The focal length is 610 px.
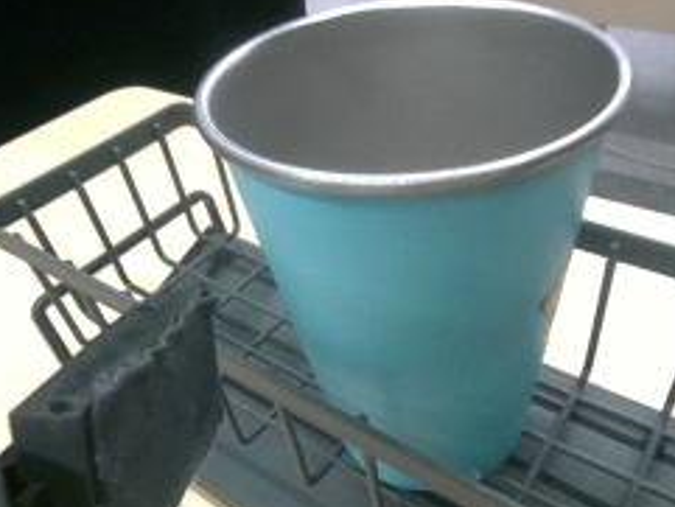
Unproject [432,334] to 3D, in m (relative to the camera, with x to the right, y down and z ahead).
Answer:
(0.019, 0.016, 0.120)

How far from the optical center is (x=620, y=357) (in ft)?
0.840

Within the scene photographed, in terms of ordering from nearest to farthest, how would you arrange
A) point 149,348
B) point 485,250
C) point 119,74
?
point 149,348
point 485,250
point 119,74

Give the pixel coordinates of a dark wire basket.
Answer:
(88, 222)

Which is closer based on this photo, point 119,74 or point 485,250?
point 485,250

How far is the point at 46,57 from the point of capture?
1.043 m

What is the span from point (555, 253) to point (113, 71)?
1144mm

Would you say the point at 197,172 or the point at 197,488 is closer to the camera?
the point at 197,488

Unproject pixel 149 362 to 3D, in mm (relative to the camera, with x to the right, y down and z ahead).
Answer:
(-23, 14, 77)

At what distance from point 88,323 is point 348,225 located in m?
0.252

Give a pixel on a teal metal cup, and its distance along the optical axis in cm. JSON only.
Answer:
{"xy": [421, 261], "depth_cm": 10.6}

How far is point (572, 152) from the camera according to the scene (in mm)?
96

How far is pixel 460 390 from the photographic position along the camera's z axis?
135 mm

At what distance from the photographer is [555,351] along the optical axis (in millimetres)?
263

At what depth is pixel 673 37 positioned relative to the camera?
2.086m

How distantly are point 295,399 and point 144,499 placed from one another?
63 mm

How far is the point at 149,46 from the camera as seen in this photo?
1149mm

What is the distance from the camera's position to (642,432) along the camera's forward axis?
0.184 meters

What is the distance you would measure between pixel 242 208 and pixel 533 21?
264 mm
